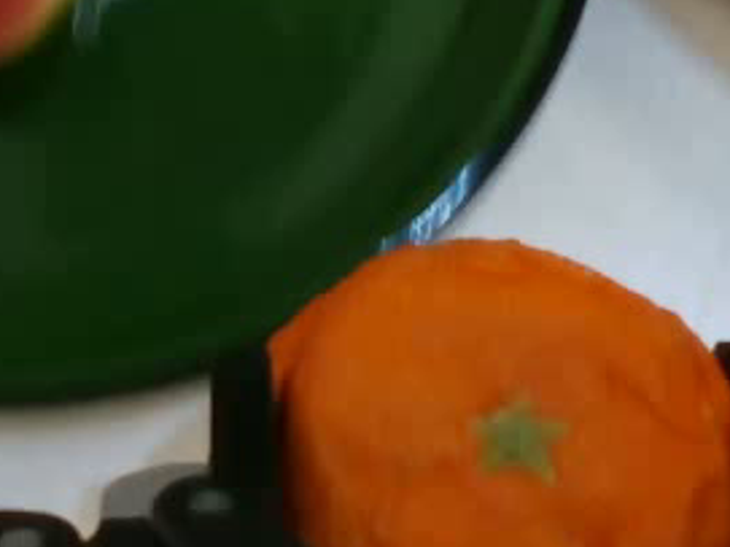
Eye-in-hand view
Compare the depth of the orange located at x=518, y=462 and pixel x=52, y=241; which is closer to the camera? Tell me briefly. Looks like the orange located at x=518, y=462.
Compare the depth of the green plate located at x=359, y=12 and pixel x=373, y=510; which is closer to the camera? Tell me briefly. Looks like pixel x=373, y=510.
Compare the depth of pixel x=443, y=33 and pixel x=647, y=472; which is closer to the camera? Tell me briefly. Looks like pixel x=647, y=472.
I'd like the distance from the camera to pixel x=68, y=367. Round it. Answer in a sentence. Pixel x=68, y=367 sits about 27 centimeters away.
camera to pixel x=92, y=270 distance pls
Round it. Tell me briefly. Roughly 30 centimeters from the viewpoint.
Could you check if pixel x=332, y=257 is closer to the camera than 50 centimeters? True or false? True
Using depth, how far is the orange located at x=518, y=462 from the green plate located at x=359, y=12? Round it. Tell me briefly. 18 centimeters or so.
